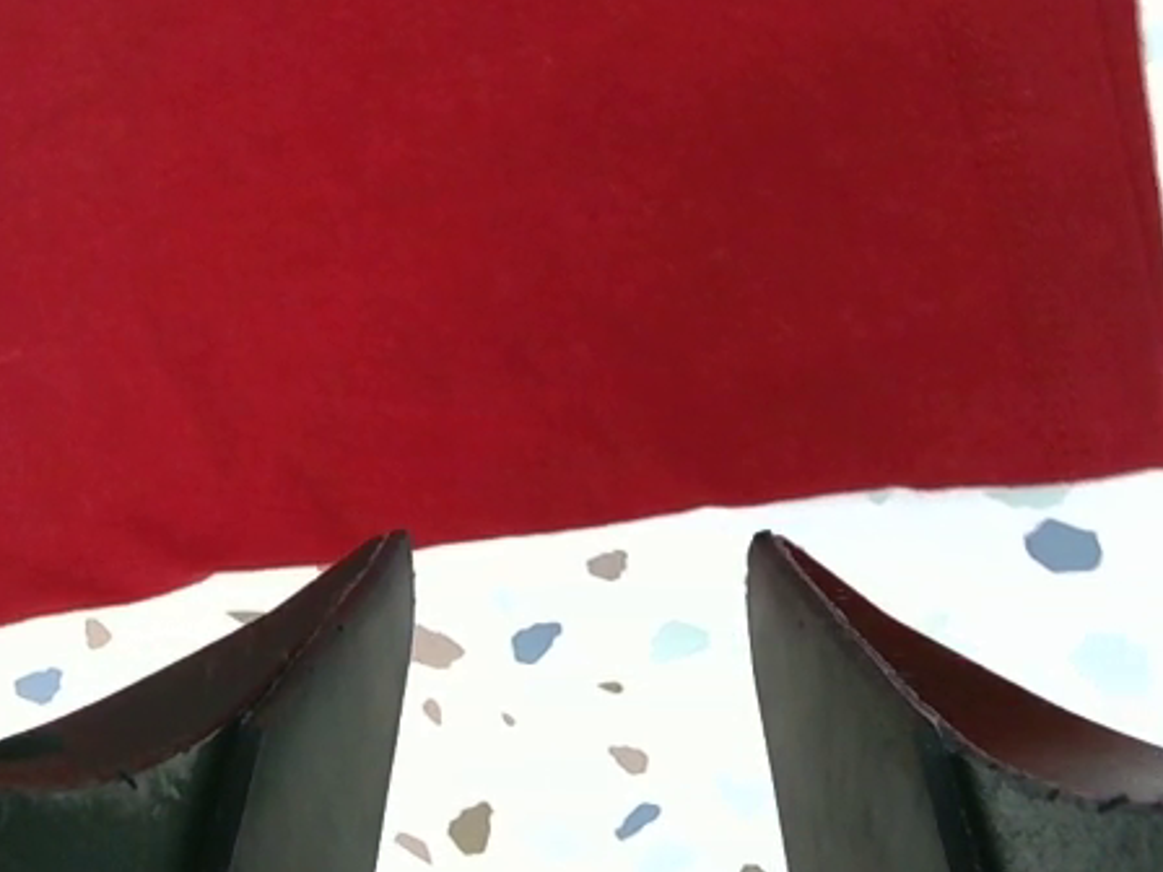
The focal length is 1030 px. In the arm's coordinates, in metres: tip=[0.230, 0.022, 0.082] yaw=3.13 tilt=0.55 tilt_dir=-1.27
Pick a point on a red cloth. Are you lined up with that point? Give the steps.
Red cloth: at (258, 180)
Spot straight below the gripper: (646, 397)
Error right in the image ~ -0.083 m
Error up in the image ~ 0.044 m
Image right, in the arm's axes = (cos(yaw), sin(yaw)) = (cos(3.13), sin(3.13)) = (-1.000, 0.012)
Image up, in the arm's axes = (-sin(yaw), cos(yaw)) = (-0.012, -1.000)
Move = error right * image right + error up * image up = -0.083 * (-1.000, 0.012) + 0.044 * (-0.012, -1.000) = (0.082, -0.045) m
Goal = tip + move = (0.230, 0.022) + (0.082, -0.045) = (0.312, -0.023) m
Distance to move = sqrt(0.082**2 + (-0.045)**2) = 0.094 m
Lined up (within 0.02 m)? 0.094 >= 0.02, so no
